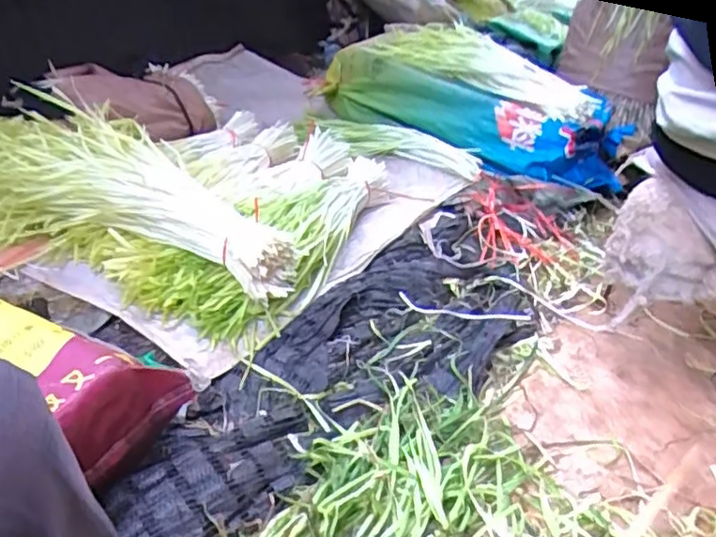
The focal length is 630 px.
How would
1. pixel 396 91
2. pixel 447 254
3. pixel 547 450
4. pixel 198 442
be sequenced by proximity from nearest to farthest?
pixel 198 442
pixel 547 450
pixel 447 254
pixel 396 91

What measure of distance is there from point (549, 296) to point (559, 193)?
31.1 centimetres

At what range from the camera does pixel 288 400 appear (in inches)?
33.37

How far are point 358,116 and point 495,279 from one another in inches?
26.22

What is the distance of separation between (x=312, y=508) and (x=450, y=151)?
101.2 cm

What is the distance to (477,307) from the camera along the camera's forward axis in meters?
1.080

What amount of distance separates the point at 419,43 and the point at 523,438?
1122 mm

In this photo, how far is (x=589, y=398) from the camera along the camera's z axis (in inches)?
37.43

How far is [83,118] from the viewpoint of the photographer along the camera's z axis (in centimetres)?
113.2

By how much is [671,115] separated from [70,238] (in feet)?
3.107

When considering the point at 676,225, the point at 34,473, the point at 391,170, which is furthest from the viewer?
the point at 391,170

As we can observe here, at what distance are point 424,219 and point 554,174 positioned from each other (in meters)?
0.386

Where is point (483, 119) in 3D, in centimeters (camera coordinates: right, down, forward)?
(28.5, -33.7, 143.0)

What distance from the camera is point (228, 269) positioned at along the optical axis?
0.996m

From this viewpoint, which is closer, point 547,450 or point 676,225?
point 547,450

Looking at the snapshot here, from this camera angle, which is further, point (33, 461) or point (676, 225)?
point (676, 225)

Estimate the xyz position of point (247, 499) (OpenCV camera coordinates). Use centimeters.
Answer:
(-12.0, 25.1, 68.5)

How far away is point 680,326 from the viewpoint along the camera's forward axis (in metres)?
1.143

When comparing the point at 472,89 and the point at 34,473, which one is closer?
the point at 34,473

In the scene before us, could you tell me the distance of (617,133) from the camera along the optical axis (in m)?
1.580

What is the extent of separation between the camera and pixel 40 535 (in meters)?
0.151

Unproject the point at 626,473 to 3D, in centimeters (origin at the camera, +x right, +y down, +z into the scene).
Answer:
(35.6, 27.2, 83.7)

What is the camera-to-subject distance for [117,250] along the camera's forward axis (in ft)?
3.300
